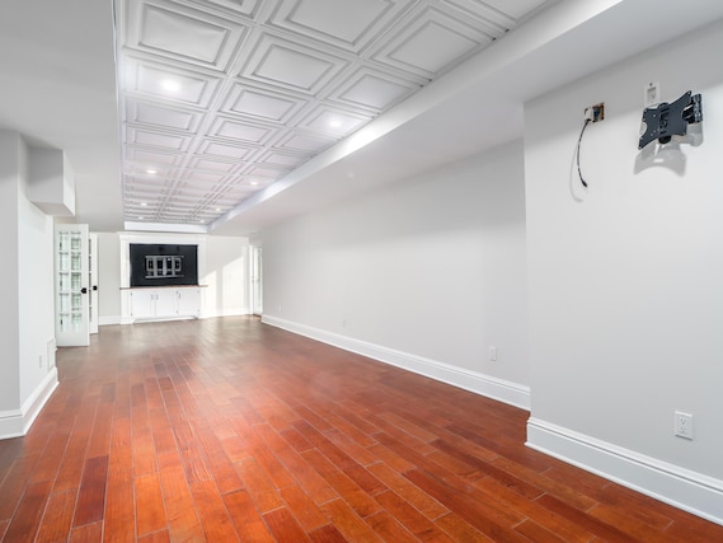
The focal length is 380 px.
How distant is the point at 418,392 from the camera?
3679 millimetres

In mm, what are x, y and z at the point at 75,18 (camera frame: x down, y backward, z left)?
(-1093, -1681, 1233)

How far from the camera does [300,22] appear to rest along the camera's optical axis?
2.07 m

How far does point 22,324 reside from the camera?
9.89ft

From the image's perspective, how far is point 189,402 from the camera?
3522 mm

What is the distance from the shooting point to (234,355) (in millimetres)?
5520

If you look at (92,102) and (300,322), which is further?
(300,322)

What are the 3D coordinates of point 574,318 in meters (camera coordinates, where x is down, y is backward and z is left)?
(0.29, -2.30, -1.32)

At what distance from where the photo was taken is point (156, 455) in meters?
2.50

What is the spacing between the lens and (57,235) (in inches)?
249

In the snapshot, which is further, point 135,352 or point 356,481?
point 135,352

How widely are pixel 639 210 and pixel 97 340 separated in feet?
27.6

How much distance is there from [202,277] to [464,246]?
868cm

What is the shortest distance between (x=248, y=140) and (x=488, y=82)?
8.10ft

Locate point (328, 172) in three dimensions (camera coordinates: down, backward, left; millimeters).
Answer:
(-1121, -4303, 368)

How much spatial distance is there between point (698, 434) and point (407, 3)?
2562 mm

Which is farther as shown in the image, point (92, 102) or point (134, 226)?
point (134, 226)

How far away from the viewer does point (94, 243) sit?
781 cm

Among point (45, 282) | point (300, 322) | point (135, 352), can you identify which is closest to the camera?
point (45, 282)

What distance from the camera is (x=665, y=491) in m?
1.86

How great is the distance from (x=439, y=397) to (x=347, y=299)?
2596 millimetres

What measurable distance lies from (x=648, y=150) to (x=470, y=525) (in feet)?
6.84

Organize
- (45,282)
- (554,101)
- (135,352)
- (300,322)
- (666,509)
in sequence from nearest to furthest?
1. (666,509)
2. (554,101)
3. (45,282)
4. (135,352)
5. (300,322)
